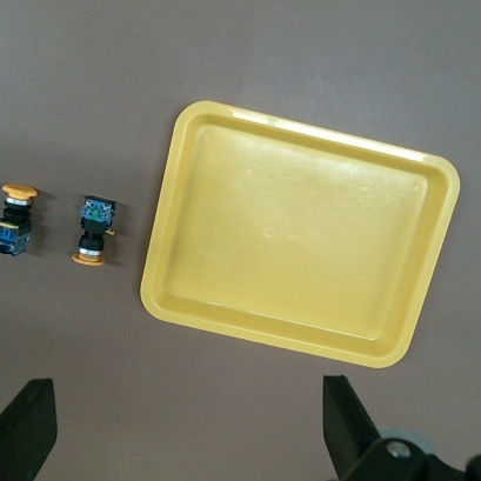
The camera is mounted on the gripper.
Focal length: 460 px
Measured from the camera, the yellow-capped buttons at column 18, row 221 is 534 mm away.
The yellow tray at column 299, row 228 has a width of 332 mm.
Looking through the camera, the yellow tray at column 299, row 228 is about 555 mm away.
